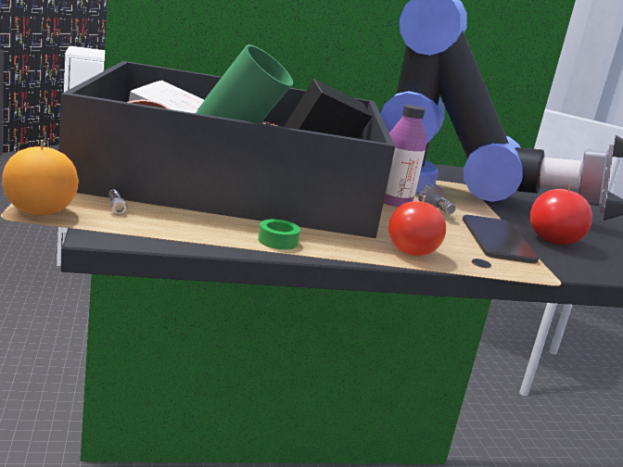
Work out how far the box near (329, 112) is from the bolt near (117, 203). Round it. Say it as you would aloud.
Thirty-five centimetres

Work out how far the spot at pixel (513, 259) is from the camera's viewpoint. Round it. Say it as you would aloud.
Ninety-one centimetres

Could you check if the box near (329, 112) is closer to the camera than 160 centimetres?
Yes

